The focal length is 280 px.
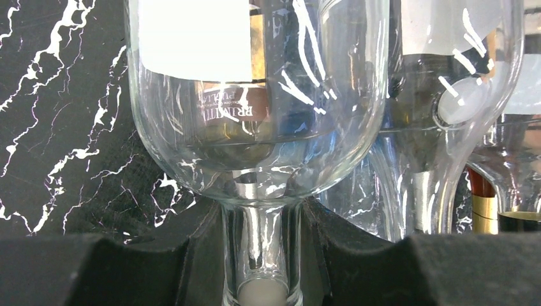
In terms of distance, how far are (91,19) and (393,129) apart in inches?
10.84

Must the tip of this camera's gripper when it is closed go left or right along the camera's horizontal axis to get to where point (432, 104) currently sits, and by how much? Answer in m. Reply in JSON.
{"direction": "right", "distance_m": 0.090}

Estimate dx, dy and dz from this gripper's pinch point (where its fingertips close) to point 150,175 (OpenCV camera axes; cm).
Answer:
(-11.0, 0.2, 11.9)

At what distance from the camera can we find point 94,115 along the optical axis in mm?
256

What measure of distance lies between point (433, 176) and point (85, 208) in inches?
11.26

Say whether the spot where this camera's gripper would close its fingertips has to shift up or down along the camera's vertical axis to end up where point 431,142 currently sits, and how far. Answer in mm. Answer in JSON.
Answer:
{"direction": "up", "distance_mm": 25}

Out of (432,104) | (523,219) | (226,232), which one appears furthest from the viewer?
(523,219)

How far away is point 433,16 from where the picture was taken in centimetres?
13.2

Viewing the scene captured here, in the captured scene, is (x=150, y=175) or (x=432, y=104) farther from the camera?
(x=150, y=175)

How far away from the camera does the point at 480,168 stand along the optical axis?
179 mm

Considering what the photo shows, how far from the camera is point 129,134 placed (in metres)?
0.26

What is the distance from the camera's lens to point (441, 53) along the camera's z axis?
0.443ft

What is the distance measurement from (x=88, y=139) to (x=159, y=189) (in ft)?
0.26

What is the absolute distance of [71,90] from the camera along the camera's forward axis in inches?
9.87

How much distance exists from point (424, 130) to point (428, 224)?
5.1cm

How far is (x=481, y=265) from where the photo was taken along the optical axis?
0.03 m

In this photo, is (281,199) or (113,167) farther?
(113,167)

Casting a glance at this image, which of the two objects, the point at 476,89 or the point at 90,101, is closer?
the point at 476,89

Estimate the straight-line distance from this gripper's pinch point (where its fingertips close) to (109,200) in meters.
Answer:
0.19

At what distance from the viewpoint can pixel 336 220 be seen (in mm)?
93

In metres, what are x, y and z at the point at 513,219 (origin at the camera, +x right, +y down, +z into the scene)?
(0.157, 0.040, 0.172)

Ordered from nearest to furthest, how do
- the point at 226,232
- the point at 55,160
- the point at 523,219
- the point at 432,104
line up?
1. the point at 226,232
2. the point at 432,104
3. the point at 523,219
4. the point at 55,160

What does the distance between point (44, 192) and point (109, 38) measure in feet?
0.51

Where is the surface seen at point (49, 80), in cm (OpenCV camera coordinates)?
(-19.6, -6.9, 24.7)

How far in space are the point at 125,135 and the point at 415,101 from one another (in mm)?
243

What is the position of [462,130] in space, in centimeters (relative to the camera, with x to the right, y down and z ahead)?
(10.3, -1.3, 14.2)

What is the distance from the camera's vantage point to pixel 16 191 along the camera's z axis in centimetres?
24.7
